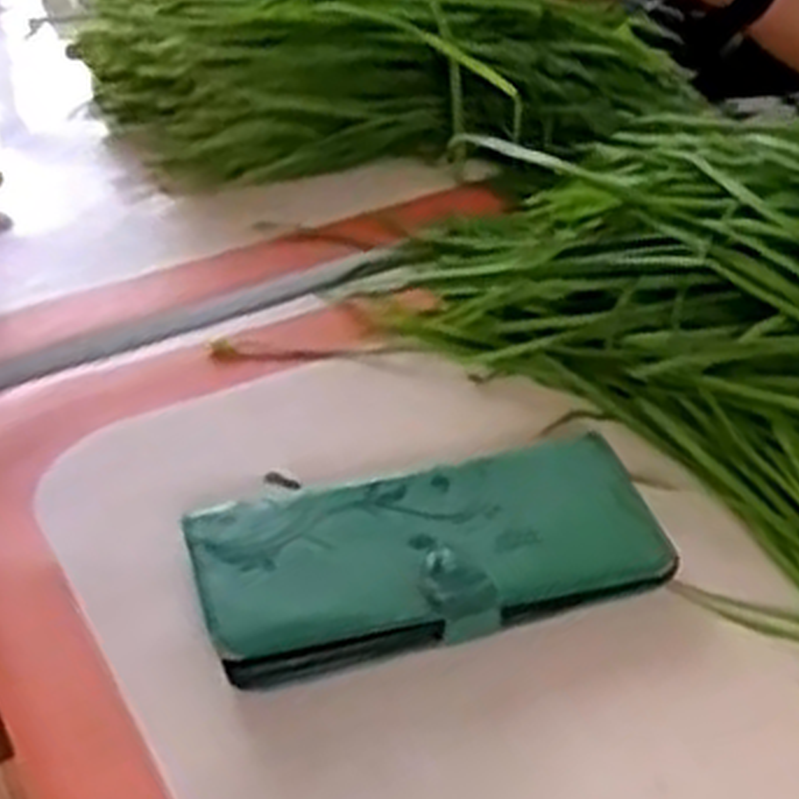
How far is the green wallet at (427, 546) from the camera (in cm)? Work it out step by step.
Edge pixels: (199, 608), (649, 505)
Real span ~ 16.5 cm
Span in the image = sqrt((649 - 199)**2 + (608 - 505)**2) = 462 px
Focal length ~ 1370 px
Distance = focal length * real span / span in the image = 1370 * 16.5 / 462 = 48.9 cm
